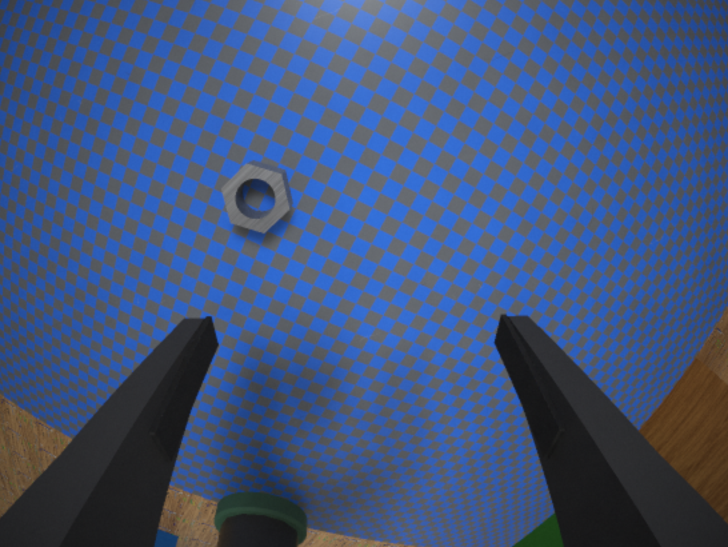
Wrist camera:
(1) Of the two, point (35, 426) and the nut near (244, 210), which one is farther back?
Solution: point (35, 426)
(2) Could you check if point (230, 75) is closer to the camera than 40 centimeters?
Solution: yes
(3) quick q: point (391, 327) farther from cam than point (172, 15)?
Solution: yes
(4) Check which of point (716, 427) and point (218, 456) is farther from the camera.
Solution: point (716, 427)
(5) Find the distance between point (490, 46) and the camera. Roughly is fine.
Solution: 18 centimeters
